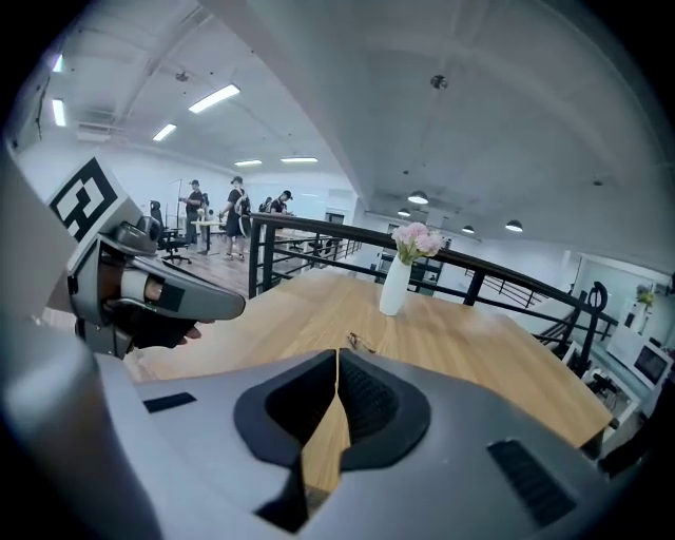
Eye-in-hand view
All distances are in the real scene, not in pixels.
[request] Give me the direct distance from the spot at (470, 242) to the spot at (301, 325).
[reply] approx. 7.49 metres
[request] Is the spot at (284, 341) nearer to the camera than the spot at (301, 325), or the other way round?
[reply] the spot at (284, 341)
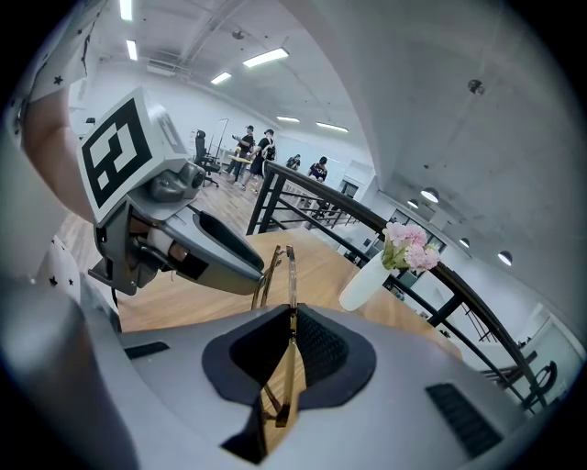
[request] Give me the direct distance from the spot at (281, 146) to the spot at (203, 243).
[reply] approx. 6.47 metres
[request] Is the spot at (188, 175) nearer to the camera than the spot at (214, 161), or the other way round?
[reply] the spot at (188, 175)
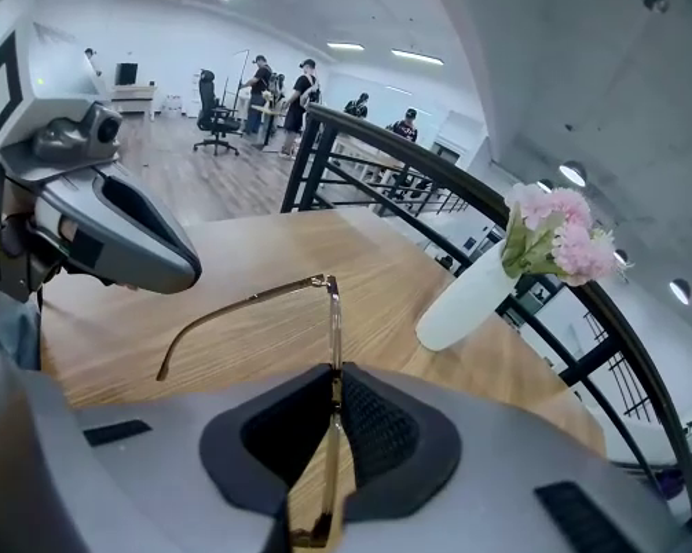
[request] Give me the direct distance from the spot at (456, 383) to the spot at (282, 241).
[reply] approx. 0.39 metres
[request] Is the spot at (456, 383) nearer to the camera than the spot at (282, 241), or the other way round?
[reply] the spot at (456, 383)
